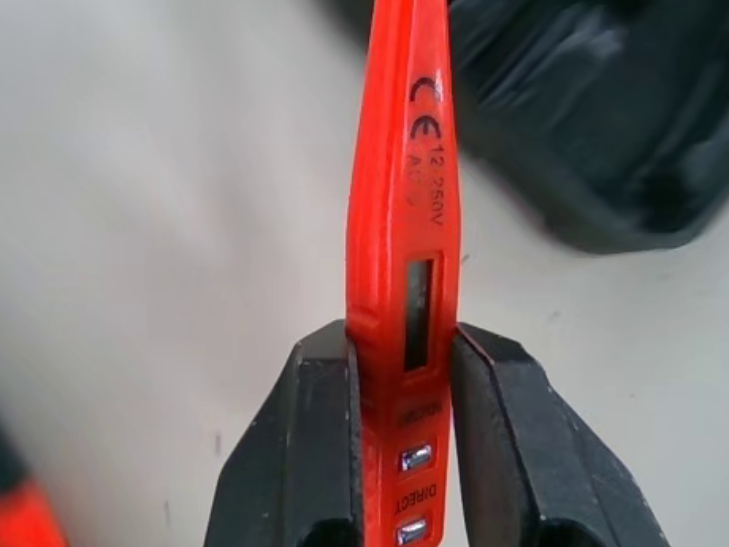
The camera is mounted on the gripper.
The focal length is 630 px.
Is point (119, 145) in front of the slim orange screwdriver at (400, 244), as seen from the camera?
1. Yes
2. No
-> 2
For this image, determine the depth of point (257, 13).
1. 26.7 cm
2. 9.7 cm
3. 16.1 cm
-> 3
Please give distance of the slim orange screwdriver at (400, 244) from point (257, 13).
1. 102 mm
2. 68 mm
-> 1
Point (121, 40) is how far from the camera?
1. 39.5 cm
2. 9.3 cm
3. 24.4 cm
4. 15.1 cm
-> 4
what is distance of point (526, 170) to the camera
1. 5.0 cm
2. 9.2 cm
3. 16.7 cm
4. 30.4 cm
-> 3
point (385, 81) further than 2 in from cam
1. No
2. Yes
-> 2
